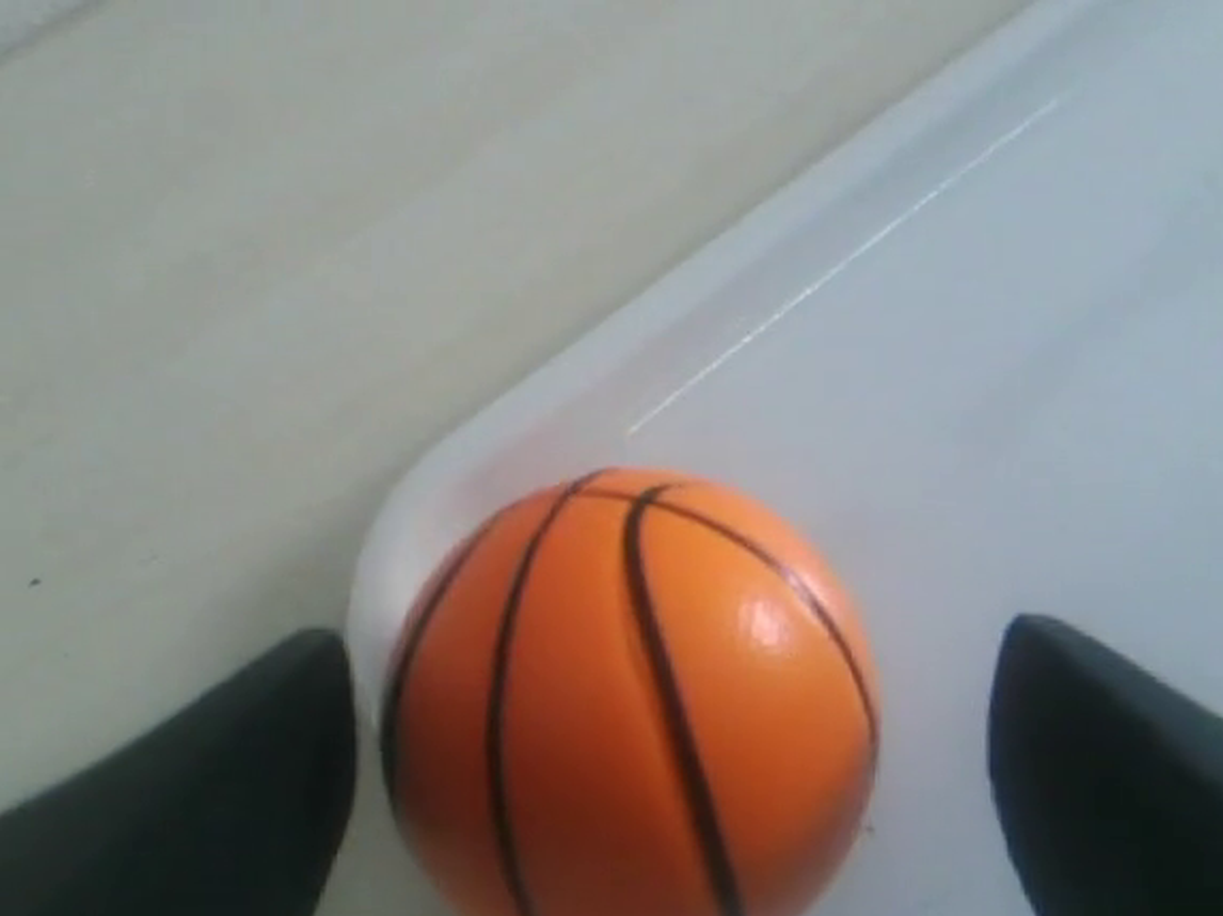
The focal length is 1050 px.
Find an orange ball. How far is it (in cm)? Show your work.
Location: (632, 729)
Edges: (412, 840), (851, 611)
Apparent size = √((851 − 412)² + (840 − 611)²) = 495 px
Physical size ≈ 5.3 cm
Distance = focal length × physical size / apparent size = 1050 × 5.3 / 495 = 11.2 cm
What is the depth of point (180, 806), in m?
0.08
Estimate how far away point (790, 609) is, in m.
0.11
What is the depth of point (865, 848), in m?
0.16
